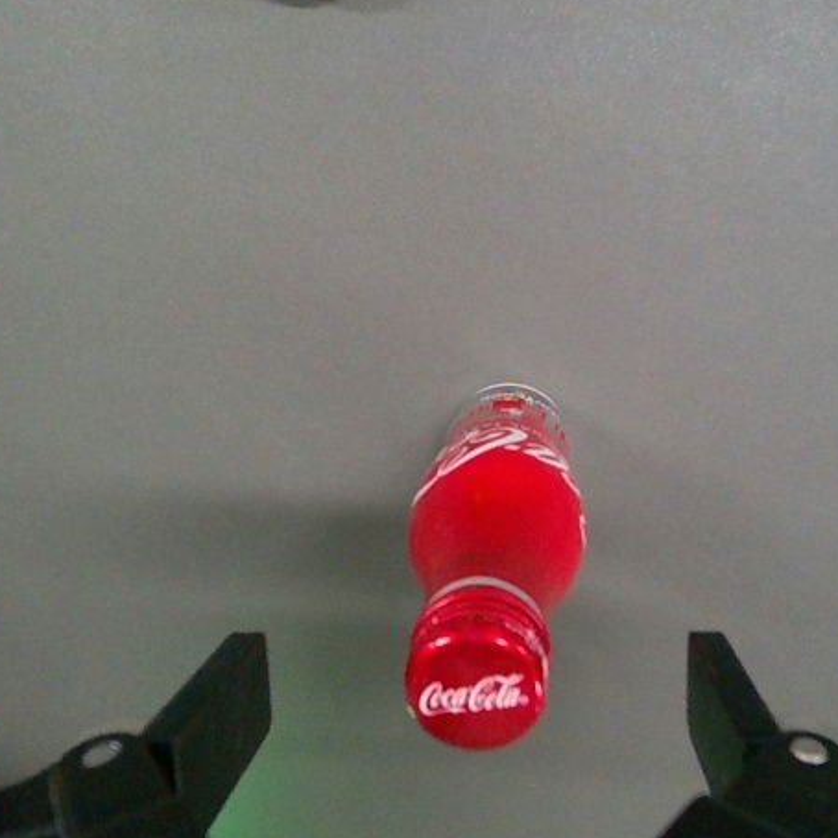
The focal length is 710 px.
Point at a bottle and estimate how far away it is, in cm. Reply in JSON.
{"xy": [495, 530], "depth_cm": 18.9}
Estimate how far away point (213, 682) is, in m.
0.117
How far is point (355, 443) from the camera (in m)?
0.313
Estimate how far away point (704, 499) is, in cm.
31.9
